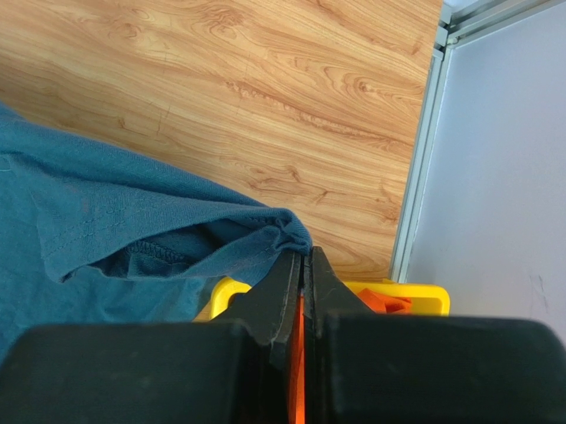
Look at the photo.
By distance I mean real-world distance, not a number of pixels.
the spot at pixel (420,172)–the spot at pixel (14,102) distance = 43.8 centimetres
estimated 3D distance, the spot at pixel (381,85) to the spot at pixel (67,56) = 30.0 centimetres
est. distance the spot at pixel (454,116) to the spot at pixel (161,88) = 36.3 centimetres
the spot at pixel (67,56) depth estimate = 30.1 centimetres
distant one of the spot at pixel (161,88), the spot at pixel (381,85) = the spot at pixel (381,85)
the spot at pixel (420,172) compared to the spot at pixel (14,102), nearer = the spot at pixel (14,102)
